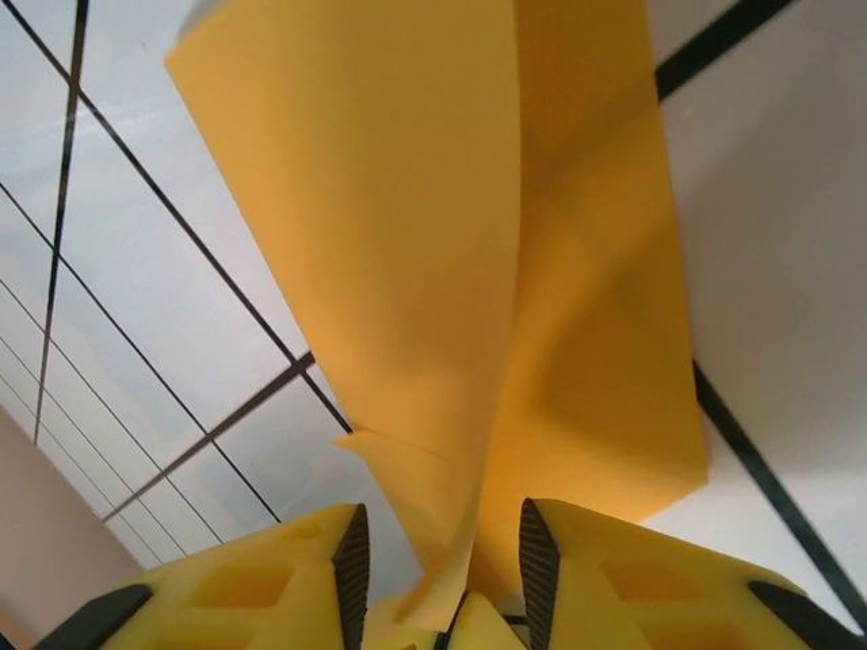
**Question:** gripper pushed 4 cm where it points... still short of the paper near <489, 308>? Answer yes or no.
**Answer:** no

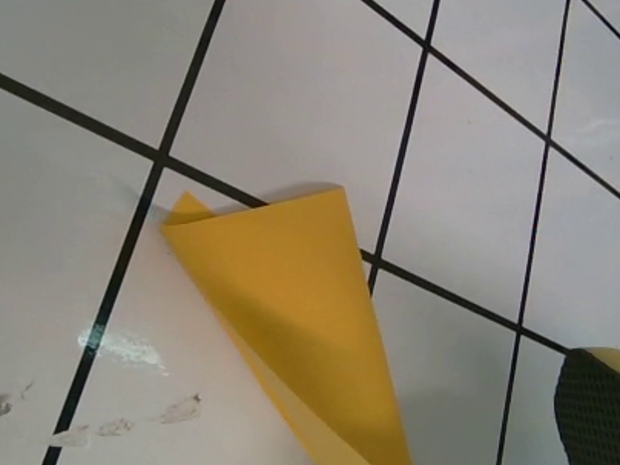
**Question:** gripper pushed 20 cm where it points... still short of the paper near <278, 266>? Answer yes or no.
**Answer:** no

